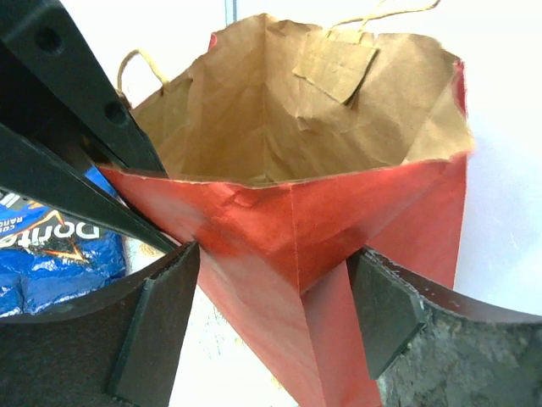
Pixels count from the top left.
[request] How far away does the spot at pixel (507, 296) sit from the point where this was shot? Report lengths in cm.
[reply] About 28.1 centimetres.
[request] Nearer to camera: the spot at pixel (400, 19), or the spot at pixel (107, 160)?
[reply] The spot at pixel (107, 160).
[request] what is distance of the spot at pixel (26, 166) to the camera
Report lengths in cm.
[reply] About 11.4 centimetres.
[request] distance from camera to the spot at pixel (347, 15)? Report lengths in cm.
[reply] About 38.8 centimetres.
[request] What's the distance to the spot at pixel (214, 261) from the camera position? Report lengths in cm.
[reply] About 14.8 centimetres.
